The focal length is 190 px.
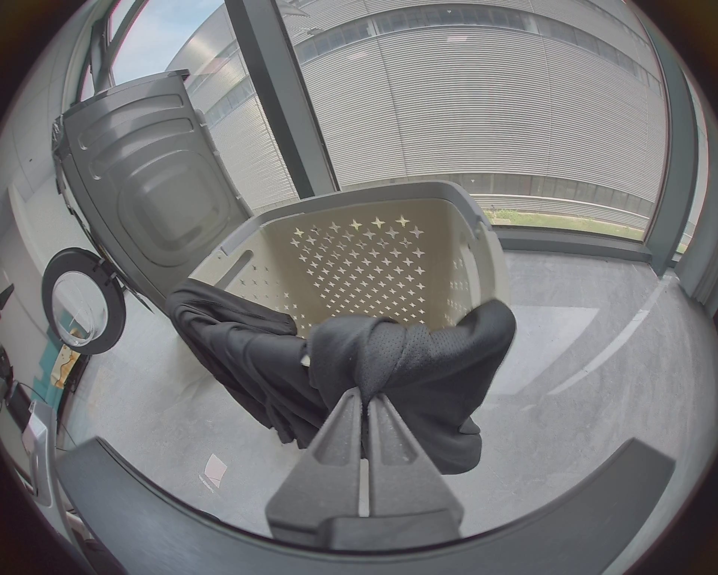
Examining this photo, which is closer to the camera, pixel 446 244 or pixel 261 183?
pixel 446 244

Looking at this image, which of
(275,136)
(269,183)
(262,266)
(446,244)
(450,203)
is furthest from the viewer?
(269,183)

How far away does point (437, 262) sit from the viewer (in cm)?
30.6

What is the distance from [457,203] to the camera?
0.675ft

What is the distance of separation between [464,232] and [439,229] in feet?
0.236

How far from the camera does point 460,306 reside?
0.240 m

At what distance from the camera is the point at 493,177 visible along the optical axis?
512 mm

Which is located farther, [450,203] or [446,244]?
[446,244]

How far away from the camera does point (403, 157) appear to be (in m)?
0.565

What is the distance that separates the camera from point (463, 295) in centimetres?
22.2

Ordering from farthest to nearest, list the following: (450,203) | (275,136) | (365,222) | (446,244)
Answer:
(275,136) → (365,222) → (446,244) → (450,203)

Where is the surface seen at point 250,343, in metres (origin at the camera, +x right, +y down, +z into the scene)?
(-0.099, 0.051, 0.160)

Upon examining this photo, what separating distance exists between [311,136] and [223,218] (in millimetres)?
388

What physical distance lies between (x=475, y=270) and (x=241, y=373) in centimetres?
25.9

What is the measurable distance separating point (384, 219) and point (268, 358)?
257 millimetres

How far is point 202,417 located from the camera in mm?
429

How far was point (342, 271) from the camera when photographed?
16.35 inches

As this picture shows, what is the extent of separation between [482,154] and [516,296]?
448mm

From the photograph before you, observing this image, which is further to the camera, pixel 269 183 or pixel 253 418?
pixel 269 183

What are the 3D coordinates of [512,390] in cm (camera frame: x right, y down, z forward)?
(32.3, 21.7, 31.4)

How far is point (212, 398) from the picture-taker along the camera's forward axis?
476 millimetres

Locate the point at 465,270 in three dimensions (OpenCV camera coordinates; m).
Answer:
(0.122, -0.020, 0.205)

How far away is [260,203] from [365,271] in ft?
2.558
